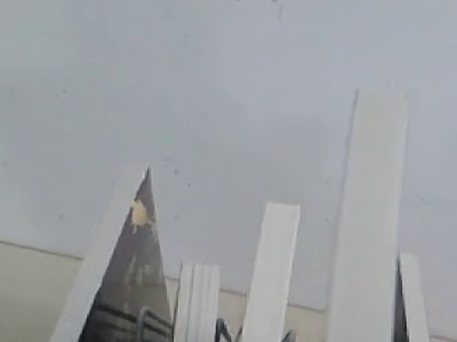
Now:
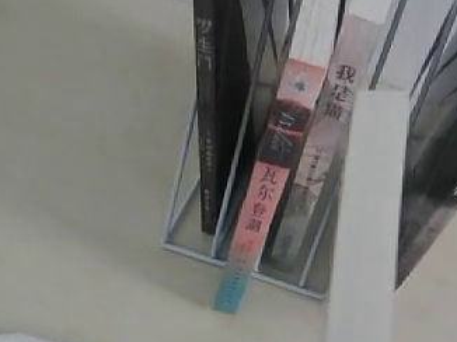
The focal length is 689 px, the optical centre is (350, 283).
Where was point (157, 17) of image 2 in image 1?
[28, 284]
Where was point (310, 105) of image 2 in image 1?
out of view
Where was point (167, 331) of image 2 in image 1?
out of view
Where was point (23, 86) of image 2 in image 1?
out of view
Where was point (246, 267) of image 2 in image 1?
out of view
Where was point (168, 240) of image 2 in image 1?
out of view
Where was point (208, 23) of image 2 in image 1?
out of view
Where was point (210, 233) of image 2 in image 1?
out of view
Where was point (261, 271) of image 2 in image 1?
out of view
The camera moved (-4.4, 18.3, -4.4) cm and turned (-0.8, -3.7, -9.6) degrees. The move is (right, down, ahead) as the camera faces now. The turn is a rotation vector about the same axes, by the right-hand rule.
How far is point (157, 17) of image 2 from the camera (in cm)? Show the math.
Same point in image 1: (28, 284)
Lens distortion: small
Without the rotation = (28, 284) rotated by (0.8, 3.7, 9.6) degrees = (85, 226)
Disparity in y = 226 - 17 = 209 px
Pixels from centre = 226 - 283 = -57 px
Depth = (focal length * move down - pixels from centre * move ahead) / disparity = (689 * 18.3 - (-57) * (-4.4)) / 209 = (12608.7 - 250.8) / 209 = 12357.9 / 209 = 59.1 cm
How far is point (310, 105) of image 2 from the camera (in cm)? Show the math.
Same point in image 1: out of view, so can't triangulate
Depth by eye ≈ 29.6 cm
